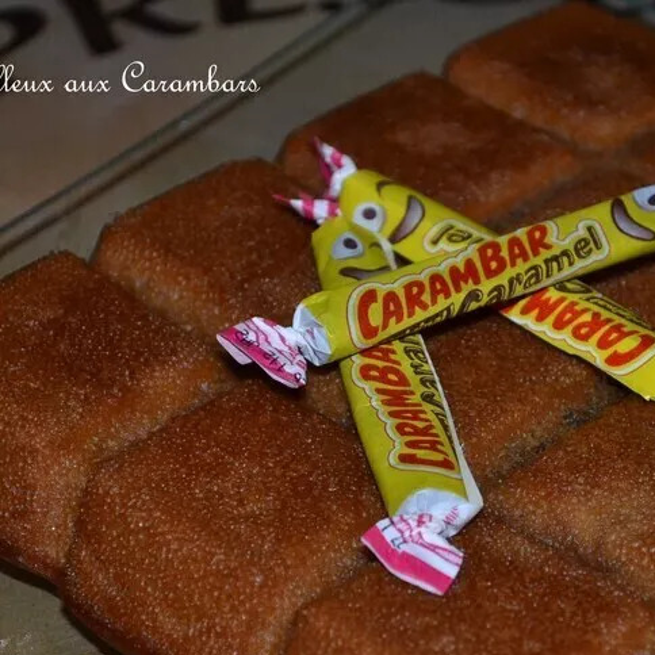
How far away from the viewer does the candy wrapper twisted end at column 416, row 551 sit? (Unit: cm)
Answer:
37.5 centimetres
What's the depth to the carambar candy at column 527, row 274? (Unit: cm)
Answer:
40.6 centimetres
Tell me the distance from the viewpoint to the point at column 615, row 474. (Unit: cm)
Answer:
39.2 centimetres
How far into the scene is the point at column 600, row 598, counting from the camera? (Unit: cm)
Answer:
37.7 centimetres
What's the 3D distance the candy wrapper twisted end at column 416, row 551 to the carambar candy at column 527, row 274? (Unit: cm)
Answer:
5.5 centimetres
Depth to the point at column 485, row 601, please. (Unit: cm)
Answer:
37.5 centimetres
